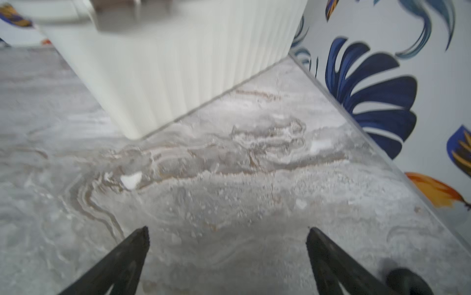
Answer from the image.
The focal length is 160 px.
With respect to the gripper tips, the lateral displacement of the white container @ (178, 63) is 2.1 inches to the left.
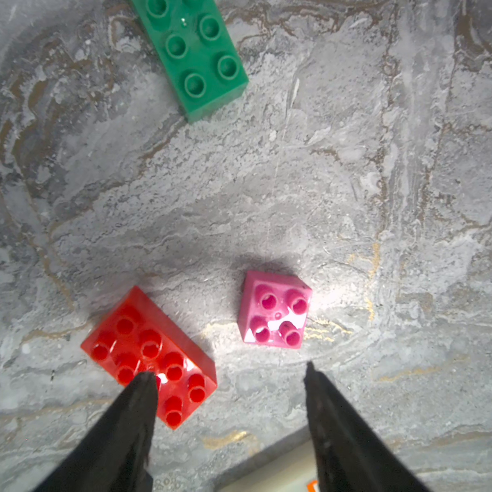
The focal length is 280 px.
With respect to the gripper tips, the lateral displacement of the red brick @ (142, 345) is 1.7 inches to the left.
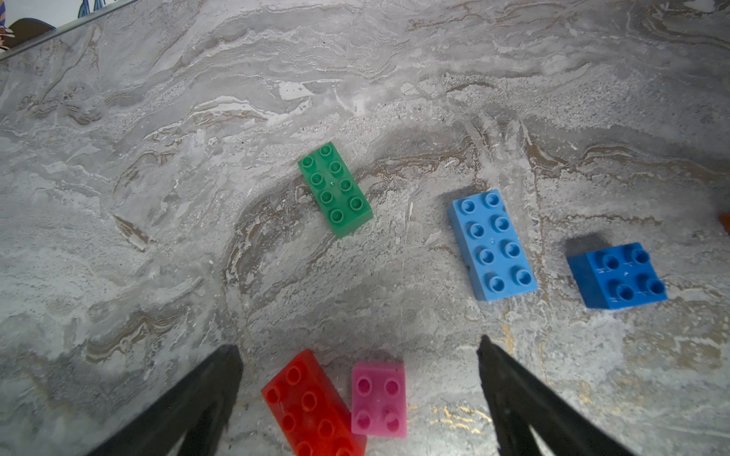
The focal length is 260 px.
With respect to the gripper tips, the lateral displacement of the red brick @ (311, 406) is 1.1 inches to the left.
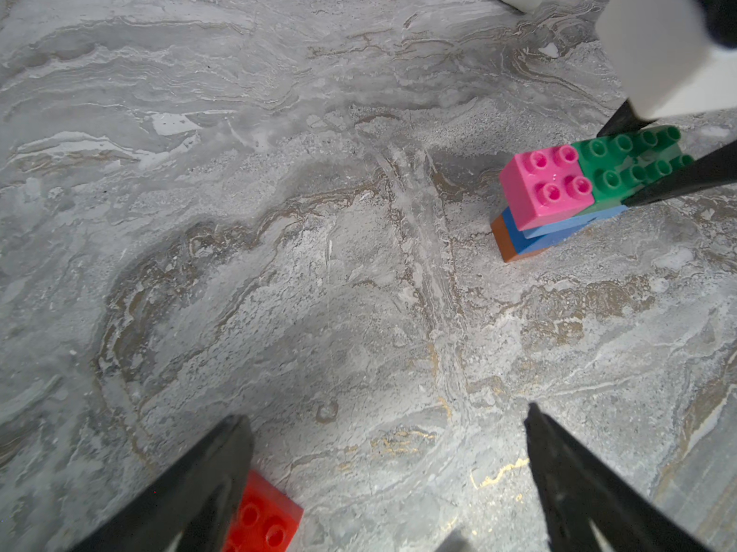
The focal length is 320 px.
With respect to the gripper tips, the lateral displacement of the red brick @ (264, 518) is 2.6 inches to the left.
